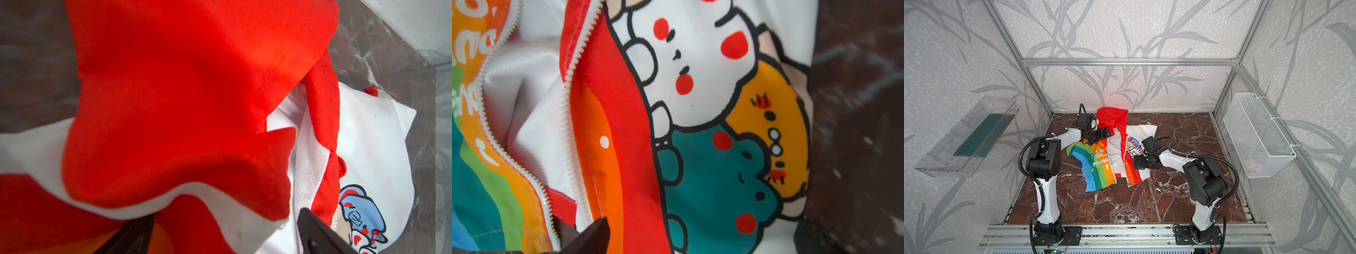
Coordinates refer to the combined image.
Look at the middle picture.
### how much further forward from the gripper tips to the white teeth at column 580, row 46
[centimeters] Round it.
7 cm

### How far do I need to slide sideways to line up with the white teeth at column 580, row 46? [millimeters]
79 mm to the left

